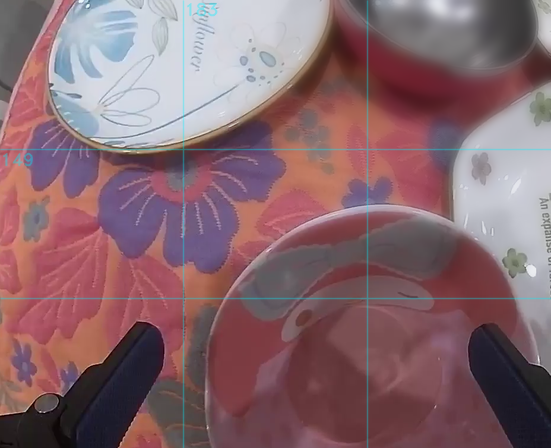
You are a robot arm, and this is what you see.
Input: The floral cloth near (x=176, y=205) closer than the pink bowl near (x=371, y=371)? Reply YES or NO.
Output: NO.
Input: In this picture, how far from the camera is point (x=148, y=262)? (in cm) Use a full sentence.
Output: The z-distance from the camera to point (x=148, y=262) is 19.2 centimetres.
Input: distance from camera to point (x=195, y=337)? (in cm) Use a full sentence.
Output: The camera sees point (x=195, y=337) at a depth of 18.2 centimetres.
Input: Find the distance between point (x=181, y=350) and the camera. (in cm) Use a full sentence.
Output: The range from the camera to point (x=181, y=350) is 18.2 centimetres.
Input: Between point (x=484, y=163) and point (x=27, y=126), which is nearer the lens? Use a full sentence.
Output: Looking at point (x=27, y=126) and point (x=484, y=163), the camera sits closer to point (x=484, y=163).
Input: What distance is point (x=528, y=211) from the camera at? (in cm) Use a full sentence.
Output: Relative to the camera, point (x=528, y=211) sits at a depth of 17.6 centimetres.
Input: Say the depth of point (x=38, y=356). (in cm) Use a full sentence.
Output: From the lens, point (x=38, y=356) is about 18.9 centimetres away.
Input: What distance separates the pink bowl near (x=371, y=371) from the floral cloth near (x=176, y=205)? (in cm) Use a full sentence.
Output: The straight-line distance between the pink bowl near (x=371, y=371) and the floral cloth near (x=176, y=205) is 13.6 centimetres.
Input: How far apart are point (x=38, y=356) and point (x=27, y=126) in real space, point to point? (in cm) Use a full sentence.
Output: As the crow flies, point (x=38, y=356) to point (x=27, y=126) is 16.0 centimetres.
